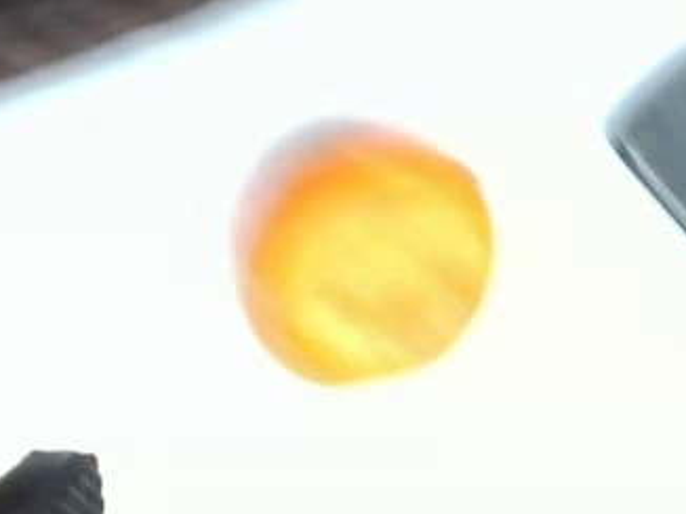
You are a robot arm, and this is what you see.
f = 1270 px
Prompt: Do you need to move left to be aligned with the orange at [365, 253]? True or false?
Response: true

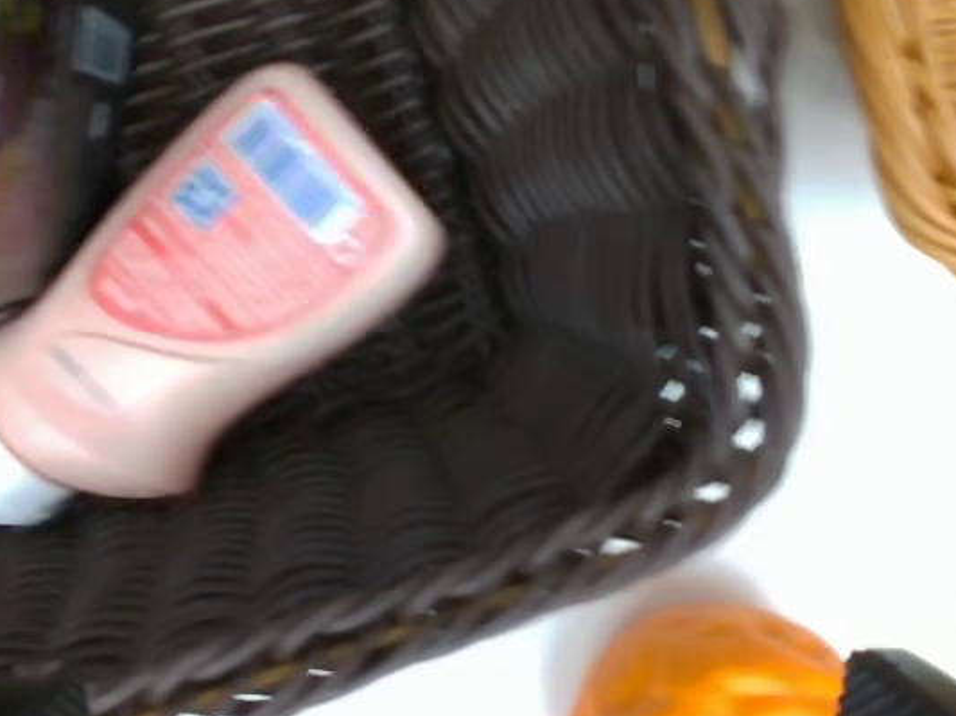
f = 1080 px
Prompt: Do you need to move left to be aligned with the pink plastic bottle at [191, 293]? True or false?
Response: true

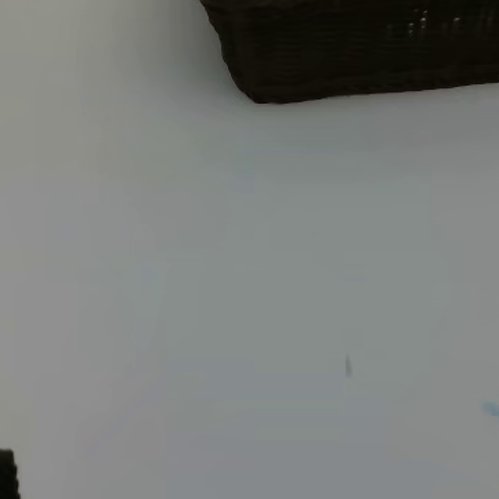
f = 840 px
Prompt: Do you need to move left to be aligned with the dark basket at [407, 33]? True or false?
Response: false

